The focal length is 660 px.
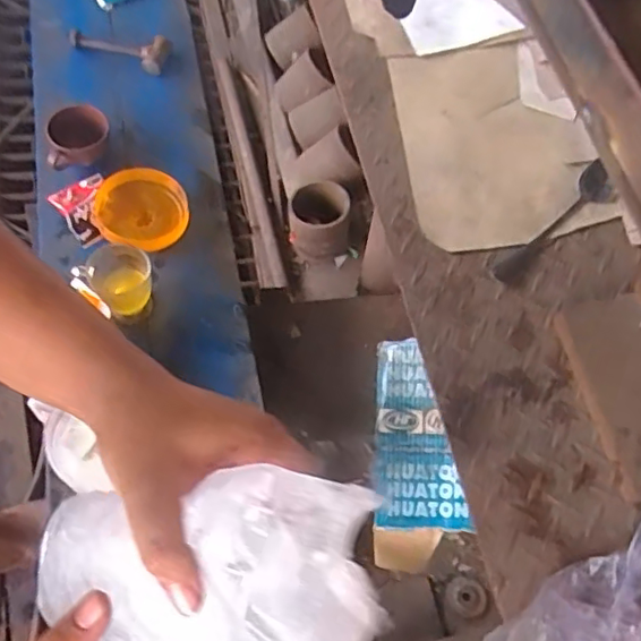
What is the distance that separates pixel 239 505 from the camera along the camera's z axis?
0.293 meters

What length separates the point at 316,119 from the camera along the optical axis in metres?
1.664

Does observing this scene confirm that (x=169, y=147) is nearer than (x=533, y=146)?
No

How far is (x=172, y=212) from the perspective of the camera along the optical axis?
939 mm

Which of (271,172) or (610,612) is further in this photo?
(271,172)

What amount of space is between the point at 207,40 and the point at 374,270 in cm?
129.4

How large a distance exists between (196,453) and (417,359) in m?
0.684

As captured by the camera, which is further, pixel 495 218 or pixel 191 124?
pixel 191 124

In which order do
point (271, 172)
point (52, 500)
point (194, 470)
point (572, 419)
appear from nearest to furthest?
point (194, 470) → point (572, 419) → point (52, 500) → point (271, 172)

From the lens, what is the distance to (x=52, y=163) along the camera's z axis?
0.955m

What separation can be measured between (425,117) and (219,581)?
0.488 metres

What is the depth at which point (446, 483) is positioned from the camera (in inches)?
36.34

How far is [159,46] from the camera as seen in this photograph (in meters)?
1.095

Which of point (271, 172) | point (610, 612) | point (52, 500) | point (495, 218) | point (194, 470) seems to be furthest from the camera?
point (271, 172)

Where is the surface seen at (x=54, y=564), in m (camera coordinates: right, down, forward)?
(-0.151, 0.139, 0.374)

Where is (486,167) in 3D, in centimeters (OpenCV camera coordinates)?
(15.4, -14.2, 61.6)

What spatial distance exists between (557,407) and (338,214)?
1094 millimetres

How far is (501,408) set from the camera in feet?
1.693

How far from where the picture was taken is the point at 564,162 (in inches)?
23.80

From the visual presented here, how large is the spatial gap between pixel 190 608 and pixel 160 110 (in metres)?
0.932

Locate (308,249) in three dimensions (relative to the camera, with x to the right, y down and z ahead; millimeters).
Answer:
(-29, -169, 1578)

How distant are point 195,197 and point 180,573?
794mm

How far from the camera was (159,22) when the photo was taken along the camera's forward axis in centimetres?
123.2
